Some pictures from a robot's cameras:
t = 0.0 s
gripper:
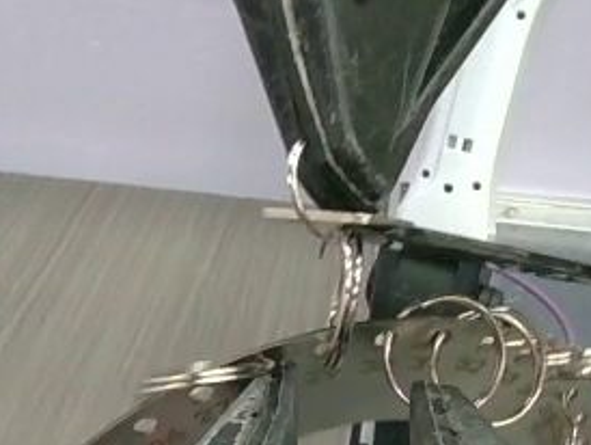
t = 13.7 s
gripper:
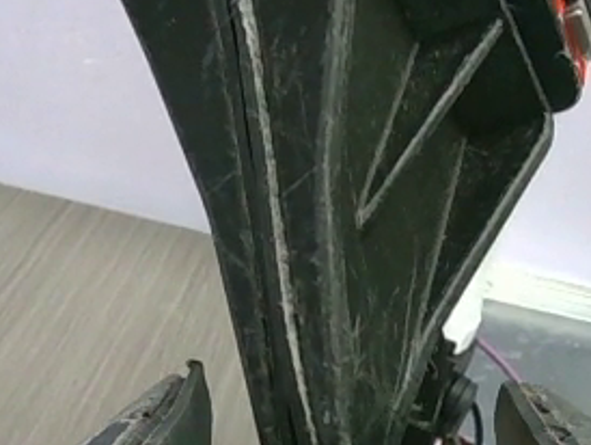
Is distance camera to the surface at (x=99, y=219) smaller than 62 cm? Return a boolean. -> false
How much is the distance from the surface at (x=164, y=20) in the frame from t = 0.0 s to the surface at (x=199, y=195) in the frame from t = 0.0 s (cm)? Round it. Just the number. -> 17
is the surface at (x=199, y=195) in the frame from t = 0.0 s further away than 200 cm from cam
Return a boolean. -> false
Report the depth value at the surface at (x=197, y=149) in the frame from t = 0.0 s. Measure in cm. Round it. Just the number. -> 89
